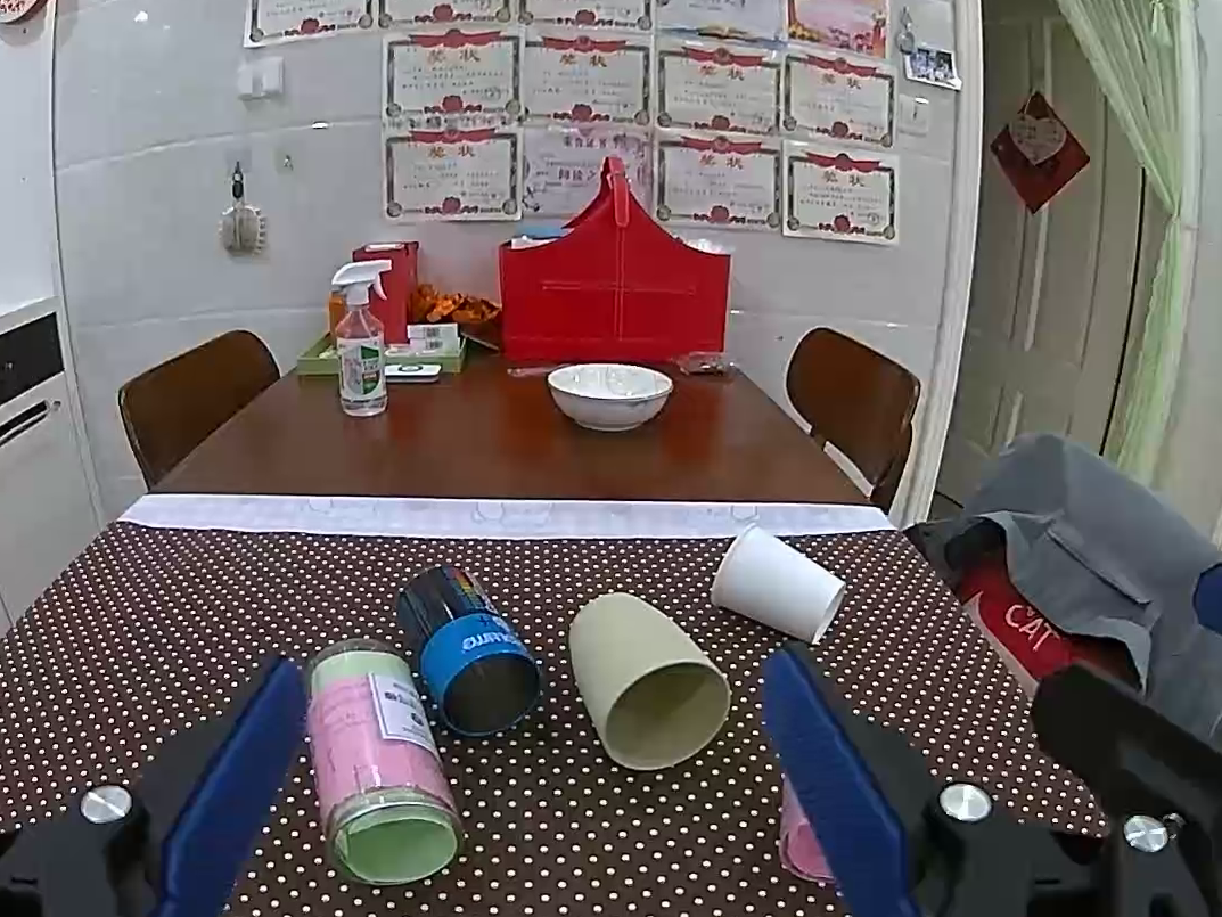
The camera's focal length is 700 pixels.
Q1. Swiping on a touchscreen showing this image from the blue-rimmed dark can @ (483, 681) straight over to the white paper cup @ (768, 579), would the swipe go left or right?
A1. Right.

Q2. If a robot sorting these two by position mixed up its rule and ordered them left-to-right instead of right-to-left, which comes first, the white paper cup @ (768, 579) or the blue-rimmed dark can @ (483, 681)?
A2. The blue-rimmed dark can.

